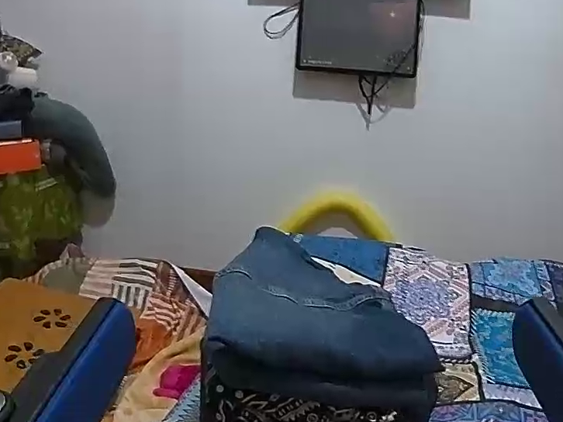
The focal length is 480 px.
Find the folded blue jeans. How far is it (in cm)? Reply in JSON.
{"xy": [316, 330], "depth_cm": 43.8}
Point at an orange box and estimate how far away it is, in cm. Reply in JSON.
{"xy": [1, 159], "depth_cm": 121.0}
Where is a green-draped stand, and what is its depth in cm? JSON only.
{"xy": [13, 213], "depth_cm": 125.5}
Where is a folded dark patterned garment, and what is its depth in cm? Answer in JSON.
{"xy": [308, 420], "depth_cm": 43.4}
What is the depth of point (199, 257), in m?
1.704
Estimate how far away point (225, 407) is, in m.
0.425
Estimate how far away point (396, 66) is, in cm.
144.1
